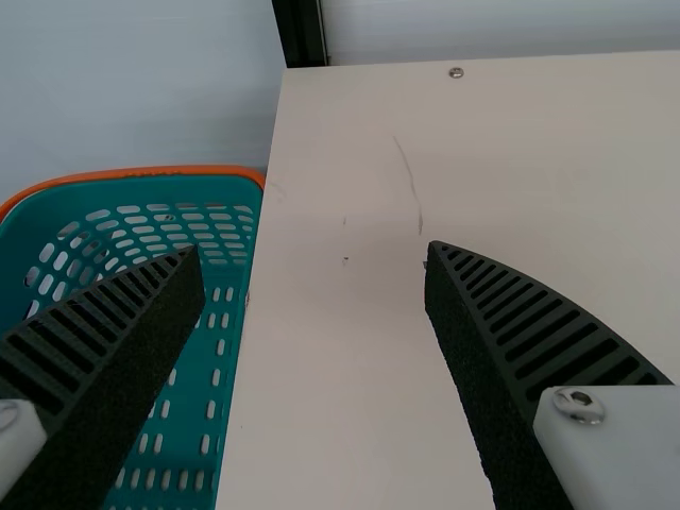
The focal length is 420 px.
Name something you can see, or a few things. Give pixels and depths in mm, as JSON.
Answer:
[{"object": "basket", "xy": [160, 173], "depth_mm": 434}]

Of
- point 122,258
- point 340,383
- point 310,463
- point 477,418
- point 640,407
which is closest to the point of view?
point 640,407

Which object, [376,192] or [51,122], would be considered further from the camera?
[51,122]

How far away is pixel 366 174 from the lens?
342 mm

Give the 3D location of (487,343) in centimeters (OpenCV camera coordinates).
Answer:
(3.0, 2.0, 8.5)

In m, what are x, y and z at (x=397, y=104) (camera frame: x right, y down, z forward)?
(0.053, -0.131, 0.377)

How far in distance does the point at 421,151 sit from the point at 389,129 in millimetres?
37

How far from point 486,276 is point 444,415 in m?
0.179

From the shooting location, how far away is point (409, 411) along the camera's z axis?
0.254 m

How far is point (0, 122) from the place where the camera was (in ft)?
1.832

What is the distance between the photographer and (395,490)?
0.235m

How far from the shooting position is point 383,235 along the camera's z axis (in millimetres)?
314

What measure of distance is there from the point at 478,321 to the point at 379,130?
29.8cm

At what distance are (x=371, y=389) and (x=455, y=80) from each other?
0.953ft

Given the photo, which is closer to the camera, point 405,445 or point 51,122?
point 405,445

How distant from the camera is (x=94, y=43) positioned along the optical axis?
0.451 meters

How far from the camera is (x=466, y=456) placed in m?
0.241

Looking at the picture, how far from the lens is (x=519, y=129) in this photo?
1.156 feet
